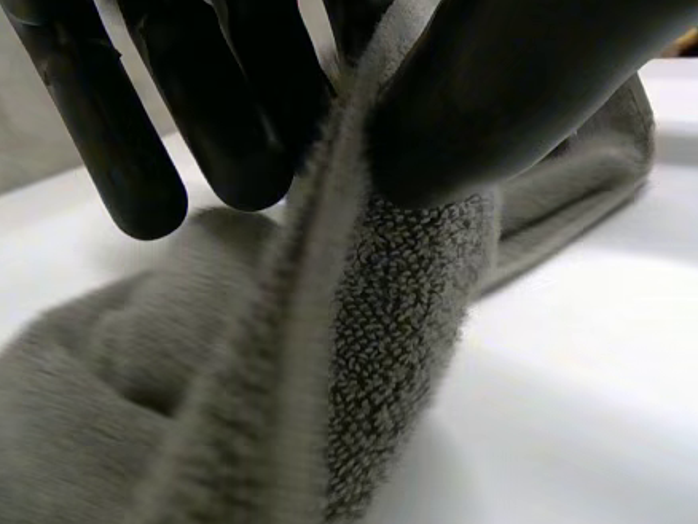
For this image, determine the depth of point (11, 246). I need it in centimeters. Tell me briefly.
The estimated depth of point (11, 246) from the camera is 55.5 cm.

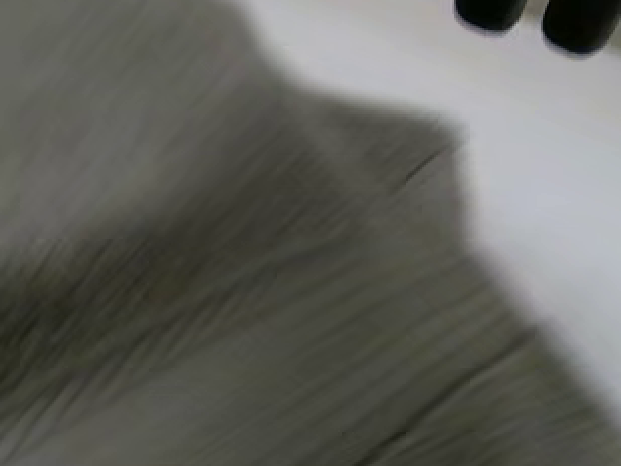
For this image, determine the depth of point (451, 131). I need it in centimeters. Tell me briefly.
The estimated depth of point (451, 131) from the camera is 40.4 cm.

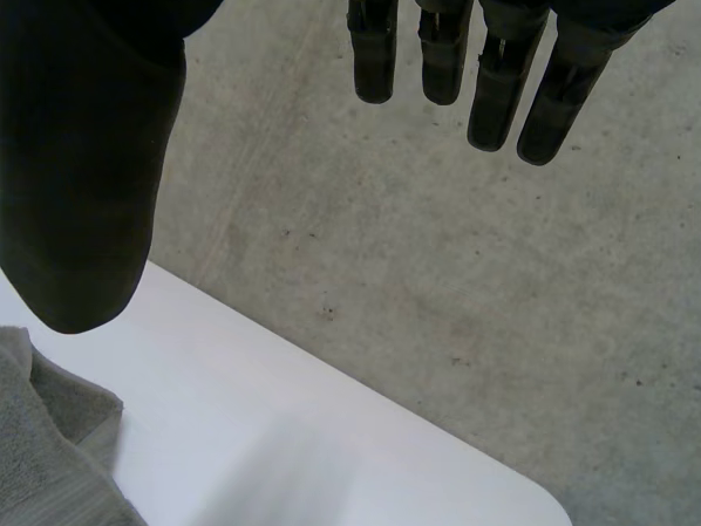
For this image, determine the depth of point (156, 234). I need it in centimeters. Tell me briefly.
The estimated depth of point (156, 234) from the camera is 74.5 cm.

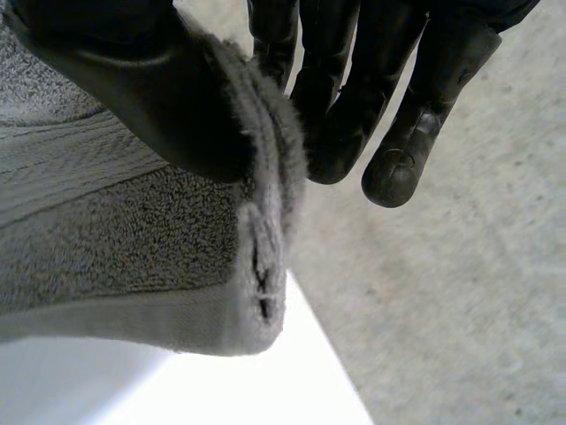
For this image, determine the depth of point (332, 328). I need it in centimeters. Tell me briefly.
The estimated depth of point (332, 328) from the camera is 58.2 cm.

